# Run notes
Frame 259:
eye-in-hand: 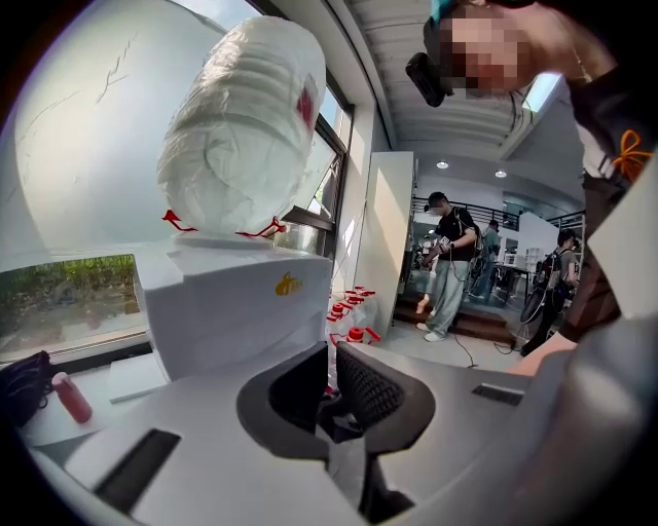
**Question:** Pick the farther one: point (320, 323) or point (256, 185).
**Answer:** Point (320, 323)

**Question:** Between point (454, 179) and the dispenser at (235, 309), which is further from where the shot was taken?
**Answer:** Point (454, 179)

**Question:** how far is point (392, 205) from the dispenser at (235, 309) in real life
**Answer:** About 147.7 cm

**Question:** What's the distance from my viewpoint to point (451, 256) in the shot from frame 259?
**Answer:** About 143.6 cm

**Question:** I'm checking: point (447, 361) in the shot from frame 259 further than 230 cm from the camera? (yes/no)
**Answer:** No

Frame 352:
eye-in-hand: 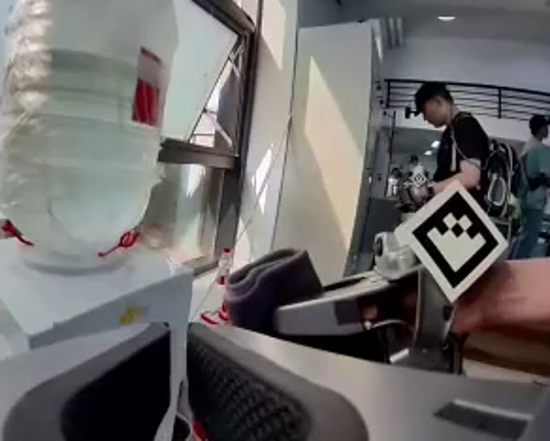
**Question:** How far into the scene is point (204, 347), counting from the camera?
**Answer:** About 9.8 cm

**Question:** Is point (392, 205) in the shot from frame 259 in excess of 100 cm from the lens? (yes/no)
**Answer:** Yes

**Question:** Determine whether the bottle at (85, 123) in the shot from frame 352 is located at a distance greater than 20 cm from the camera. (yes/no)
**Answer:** Yes

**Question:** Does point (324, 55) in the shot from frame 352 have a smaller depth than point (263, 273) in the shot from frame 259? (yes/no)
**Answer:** No

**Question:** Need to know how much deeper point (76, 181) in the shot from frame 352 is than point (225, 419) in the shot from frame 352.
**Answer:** About 19.1 cm

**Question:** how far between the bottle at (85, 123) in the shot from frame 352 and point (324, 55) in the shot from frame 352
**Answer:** About 151.0 cm

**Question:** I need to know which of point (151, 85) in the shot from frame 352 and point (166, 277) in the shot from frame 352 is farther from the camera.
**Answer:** Point (166, 277) in the shot from frame 352

